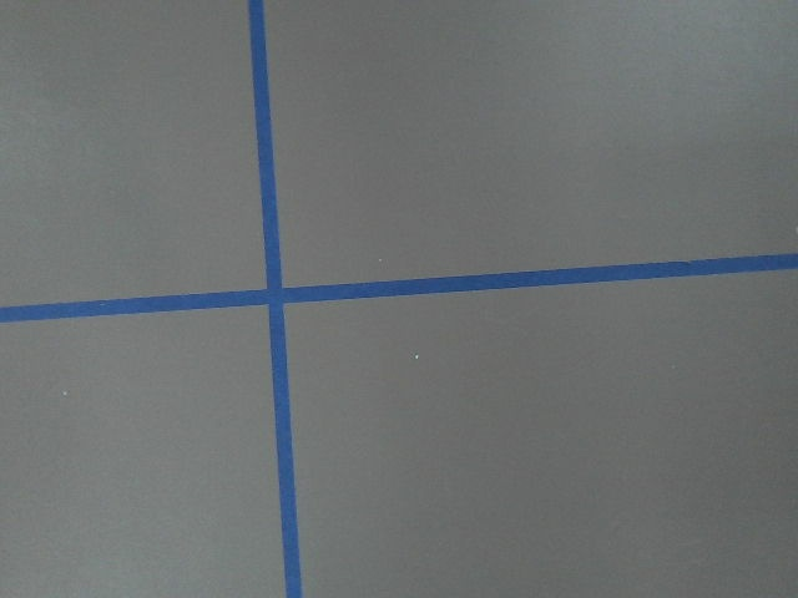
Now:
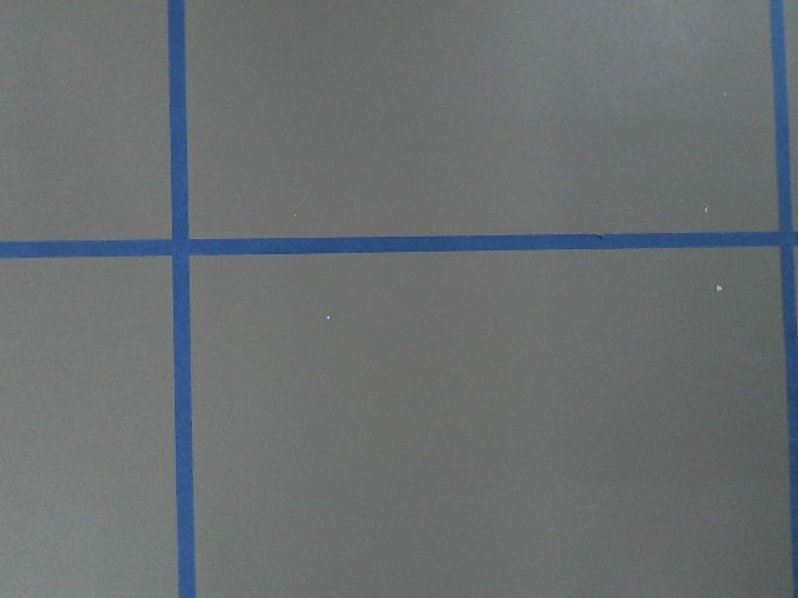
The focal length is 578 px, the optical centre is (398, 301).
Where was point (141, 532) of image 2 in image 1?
[249, 570]
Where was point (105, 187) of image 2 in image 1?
[205, 244]
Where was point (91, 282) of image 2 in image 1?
[196, 333]
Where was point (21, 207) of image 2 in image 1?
[131, 267]
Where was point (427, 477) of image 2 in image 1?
[522, 513]
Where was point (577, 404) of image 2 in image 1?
[674, 435]
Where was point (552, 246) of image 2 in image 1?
[638, 275]
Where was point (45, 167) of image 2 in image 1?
[151, 229]
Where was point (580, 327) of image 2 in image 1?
[672, 355]
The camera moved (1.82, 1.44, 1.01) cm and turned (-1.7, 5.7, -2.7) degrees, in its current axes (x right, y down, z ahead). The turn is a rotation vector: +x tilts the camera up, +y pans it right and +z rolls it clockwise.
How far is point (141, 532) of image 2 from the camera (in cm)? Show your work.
Same point in image 1: (249, 570)
Lens distortion: small
With the camera's turn undone = (249, 570) rotated by (1.7, -5.7, 2.7) degrees = (176, 549)
Parallax in x = 176 - 141 = 35 px
Pixels from centre = 176 - 398 = -222 px
Depth = (focal length * move right - pixels from centre * move ahead) / parallax = (578 * 1.82 - (-222) * 1.01) / 35 = (1051.96 - (-224.22)) / 35 = 1276.18 / 35 = 36.5 cm
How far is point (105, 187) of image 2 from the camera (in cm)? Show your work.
Same point in image 1: (205, 244)
Lens distortion: small
With the camera's turn undone = (205, 244) rotated by (1.7, -5.7, 2.7) degrees = (141, 213)
Parallax in x = 141 - 105 = 36 px
Pixels from centre = 141 - 398 = -257 px
Depth = (focal length * move right - pixels from centre * move ahead) / parallax = (578 * 1.82 - (-257) * 1.01) / 36 = (1051.96 - (-259.57)) / 36 = 1311.53 / 36 = 36.4 cm
